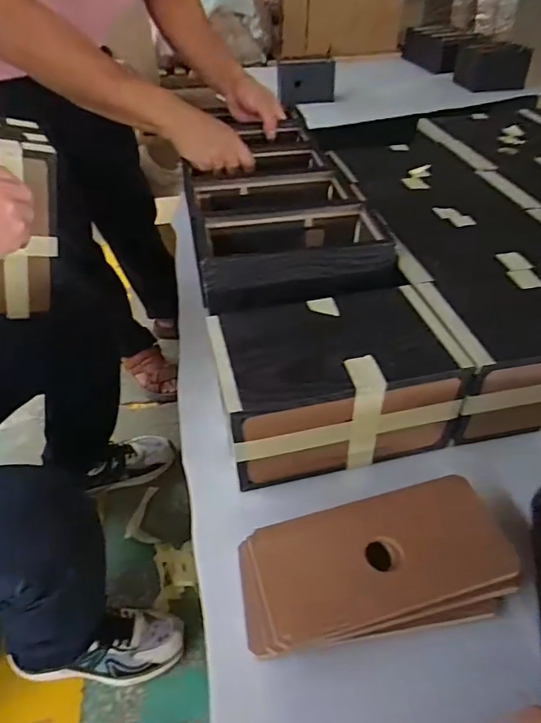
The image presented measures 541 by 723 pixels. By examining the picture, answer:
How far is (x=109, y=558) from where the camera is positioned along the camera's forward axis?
2.962 ft

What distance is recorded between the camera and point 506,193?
67.1cm

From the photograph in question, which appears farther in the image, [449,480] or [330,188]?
[330,188]

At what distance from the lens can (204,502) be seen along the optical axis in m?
0.442

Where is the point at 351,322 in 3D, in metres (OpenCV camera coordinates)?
(0.078, -0.037, 0.464)

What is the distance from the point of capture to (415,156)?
30.28 inches

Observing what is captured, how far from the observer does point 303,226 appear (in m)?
0.611

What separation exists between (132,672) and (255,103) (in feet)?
3.002

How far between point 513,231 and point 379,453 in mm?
333

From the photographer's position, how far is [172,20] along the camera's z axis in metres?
0.807

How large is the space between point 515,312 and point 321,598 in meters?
0.355

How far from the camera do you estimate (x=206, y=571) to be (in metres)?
0.395

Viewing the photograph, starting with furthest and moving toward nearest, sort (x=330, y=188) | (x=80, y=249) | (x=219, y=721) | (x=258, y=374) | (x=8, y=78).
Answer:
(x=80, y=249) → (x=8, y=78) → (x=330, y=188) → (x=258, y=374) → (x=219, y=721)

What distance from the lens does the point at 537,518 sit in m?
0.414

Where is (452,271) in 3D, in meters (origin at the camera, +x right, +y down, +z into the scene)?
(0.224, -0.109, 0.597)

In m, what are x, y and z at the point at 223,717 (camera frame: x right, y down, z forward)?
(-0.032, 0.242, 0.312)

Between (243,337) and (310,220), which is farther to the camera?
(310,220)

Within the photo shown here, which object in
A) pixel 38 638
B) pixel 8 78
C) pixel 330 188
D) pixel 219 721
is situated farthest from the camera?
pixel 8 78

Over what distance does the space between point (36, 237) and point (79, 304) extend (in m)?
0.411

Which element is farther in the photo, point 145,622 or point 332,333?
point 145,622

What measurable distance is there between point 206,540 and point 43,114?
2.634ft

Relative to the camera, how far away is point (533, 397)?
1.575 ft

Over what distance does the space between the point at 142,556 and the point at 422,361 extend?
72.2 centimetres
